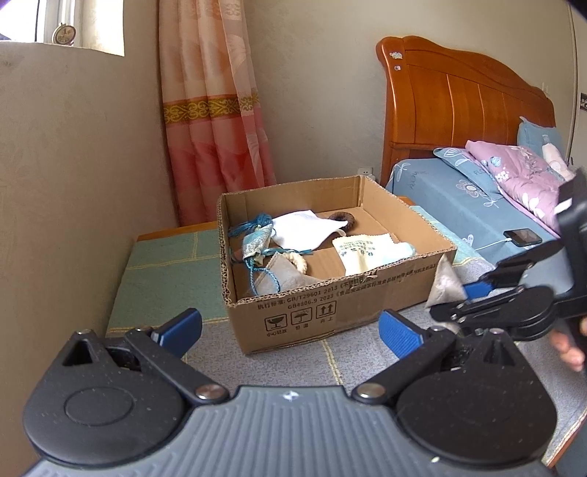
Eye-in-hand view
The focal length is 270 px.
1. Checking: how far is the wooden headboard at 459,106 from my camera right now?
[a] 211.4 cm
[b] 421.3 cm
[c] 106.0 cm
[c]
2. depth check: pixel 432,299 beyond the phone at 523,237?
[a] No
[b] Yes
[a]
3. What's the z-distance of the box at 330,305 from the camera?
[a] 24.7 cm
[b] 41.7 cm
[a]
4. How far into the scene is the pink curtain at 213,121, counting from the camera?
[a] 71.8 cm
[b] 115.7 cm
[a]
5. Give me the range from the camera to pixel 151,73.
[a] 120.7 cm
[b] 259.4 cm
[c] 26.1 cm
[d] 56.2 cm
[d]
